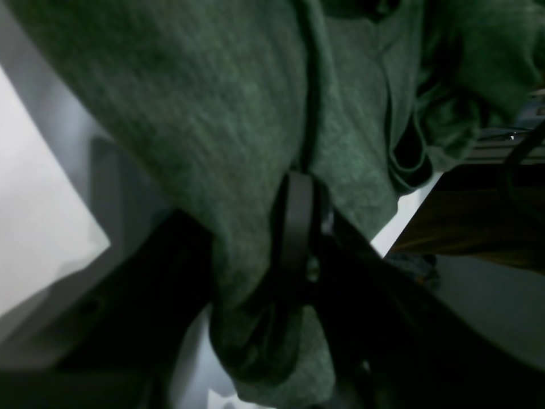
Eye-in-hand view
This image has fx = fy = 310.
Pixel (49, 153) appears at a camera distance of 7.7 cm.
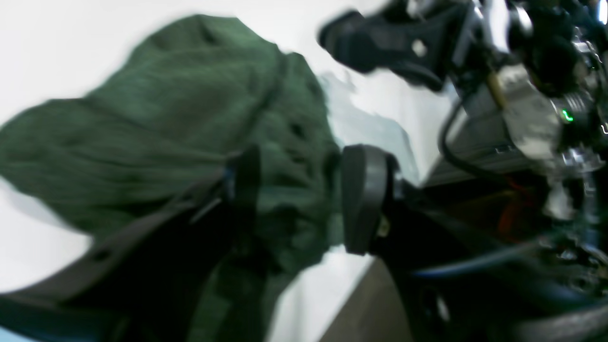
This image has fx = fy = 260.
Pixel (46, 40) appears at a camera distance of 14.6 cm.
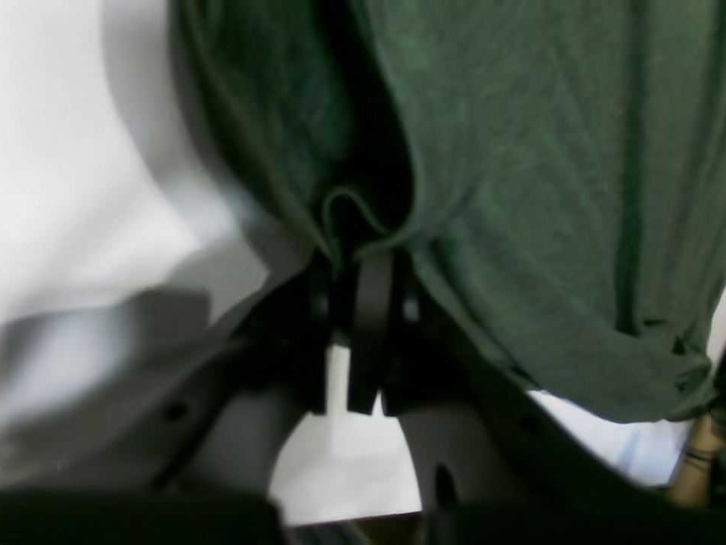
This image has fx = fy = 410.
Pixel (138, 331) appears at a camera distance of 11.0 cm.
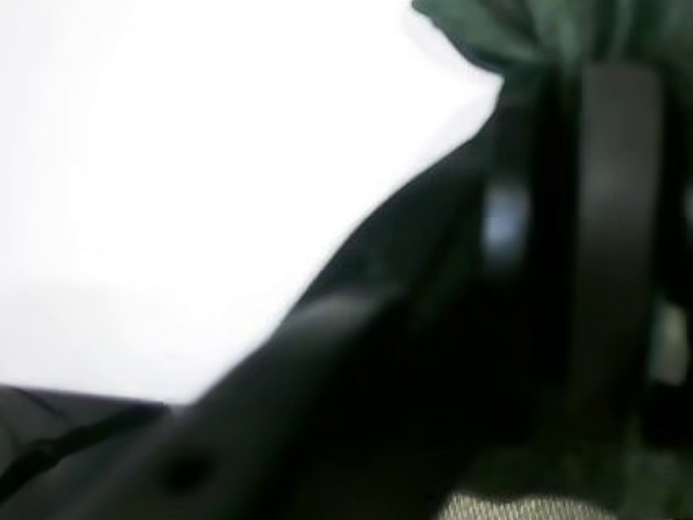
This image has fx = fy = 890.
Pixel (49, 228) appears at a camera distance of 13.6 cm.
